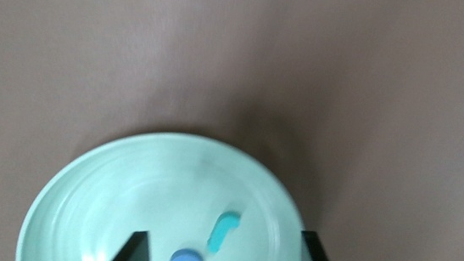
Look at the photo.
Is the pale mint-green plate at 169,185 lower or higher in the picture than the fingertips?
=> higher
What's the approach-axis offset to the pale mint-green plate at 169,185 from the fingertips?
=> 73 mm
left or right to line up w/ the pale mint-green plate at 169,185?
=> left
